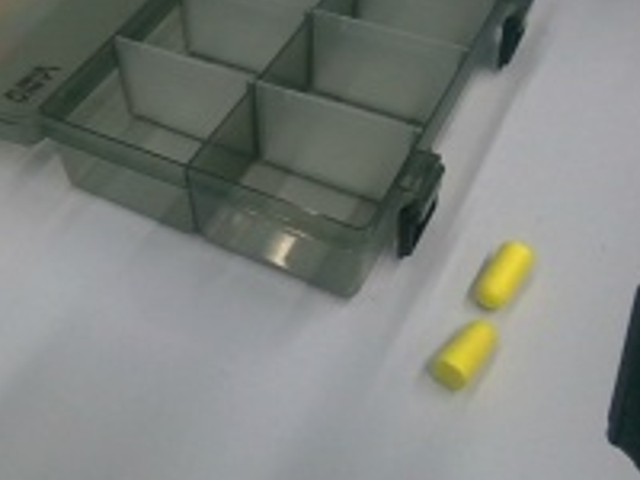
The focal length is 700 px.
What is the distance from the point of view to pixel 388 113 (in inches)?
12.19

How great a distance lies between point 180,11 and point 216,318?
150 millimetres

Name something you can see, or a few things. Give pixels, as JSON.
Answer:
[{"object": "smoky clear compartment box", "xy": [286, 84]}]

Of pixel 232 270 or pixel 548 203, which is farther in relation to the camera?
pixel 548 203

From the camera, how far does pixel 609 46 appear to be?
342 millimetres

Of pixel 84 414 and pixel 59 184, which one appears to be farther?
pixel 59 184

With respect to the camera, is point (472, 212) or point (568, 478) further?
point (472, 212)

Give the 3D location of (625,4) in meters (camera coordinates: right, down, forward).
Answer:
(0.144, -0.112, 0.361)

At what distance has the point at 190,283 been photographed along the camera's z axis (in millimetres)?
253

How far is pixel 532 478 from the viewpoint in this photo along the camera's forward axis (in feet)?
0.72

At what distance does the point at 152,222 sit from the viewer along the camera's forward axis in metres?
0.27

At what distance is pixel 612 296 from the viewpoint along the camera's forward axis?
26.0 centimetres

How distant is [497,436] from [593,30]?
0.21 metres

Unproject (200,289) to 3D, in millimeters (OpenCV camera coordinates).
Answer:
(-45, 18, 252)

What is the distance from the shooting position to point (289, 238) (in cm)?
23.2

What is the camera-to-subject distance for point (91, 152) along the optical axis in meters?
0.24

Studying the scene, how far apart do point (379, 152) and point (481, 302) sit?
6.4 cm

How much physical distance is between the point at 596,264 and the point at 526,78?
0.10 m
